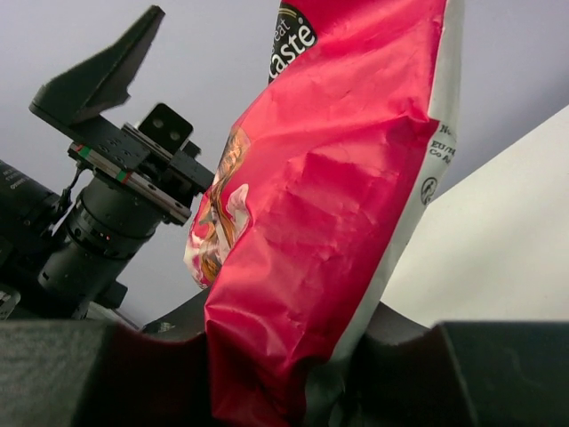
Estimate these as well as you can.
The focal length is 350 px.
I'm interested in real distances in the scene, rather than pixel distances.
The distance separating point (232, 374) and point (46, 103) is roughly 19.1 cm.
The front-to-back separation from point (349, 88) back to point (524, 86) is 51.8 cm.
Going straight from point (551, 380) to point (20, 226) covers 29.1 cm.
